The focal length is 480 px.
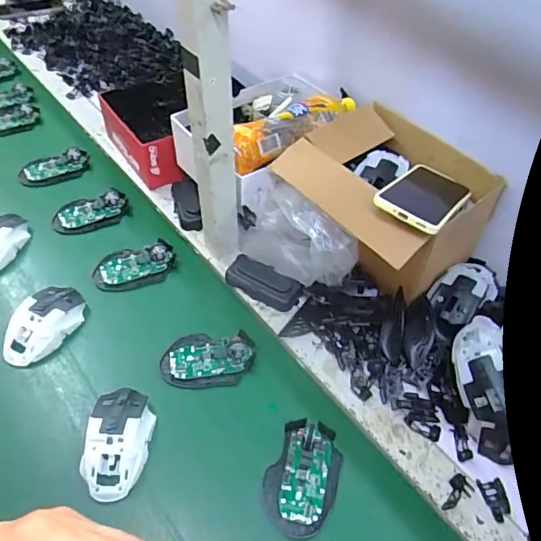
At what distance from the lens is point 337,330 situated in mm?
624

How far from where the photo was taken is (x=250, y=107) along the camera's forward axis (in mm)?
758

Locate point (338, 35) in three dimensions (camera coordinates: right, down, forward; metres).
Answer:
(0.096, -0.332, 0.680)

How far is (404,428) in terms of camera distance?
54.9 centimetres

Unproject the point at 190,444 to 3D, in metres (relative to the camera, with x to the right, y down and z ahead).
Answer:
(-0.090, 0.194, 0.538)

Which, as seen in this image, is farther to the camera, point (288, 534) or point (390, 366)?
point (390, 366)

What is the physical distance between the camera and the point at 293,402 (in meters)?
0.56

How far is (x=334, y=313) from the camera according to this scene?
24.59 inches

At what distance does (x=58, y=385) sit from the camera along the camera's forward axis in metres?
0.58

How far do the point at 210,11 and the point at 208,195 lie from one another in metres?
0.22

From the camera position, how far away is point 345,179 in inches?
23.24

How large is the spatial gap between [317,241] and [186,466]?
28.8 cm

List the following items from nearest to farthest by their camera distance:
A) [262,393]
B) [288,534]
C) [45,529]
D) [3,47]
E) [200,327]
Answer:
[45,529] < [288,534] < [262,393] < [200,327] < [3,47]

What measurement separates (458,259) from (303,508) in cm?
36.7

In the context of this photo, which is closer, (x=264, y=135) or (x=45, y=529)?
(x=45, y=529)

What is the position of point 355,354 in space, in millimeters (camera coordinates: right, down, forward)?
(106, 105, 600)

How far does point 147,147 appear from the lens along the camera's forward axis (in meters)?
0.75

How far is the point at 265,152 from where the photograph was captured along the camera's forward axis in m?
0.64

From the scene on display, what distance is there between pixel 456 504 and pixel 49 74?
3.516 ft

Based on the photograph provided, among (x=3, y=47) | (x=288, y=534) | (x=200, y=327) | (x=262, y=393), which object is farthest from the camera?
(x=3, y=47)

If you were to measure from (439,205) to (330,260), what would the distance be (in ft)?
0.59

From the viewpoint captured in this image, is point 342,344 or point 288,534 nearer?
point 288,534

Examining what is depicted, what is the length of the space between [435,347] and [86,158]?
65.2 centimetres
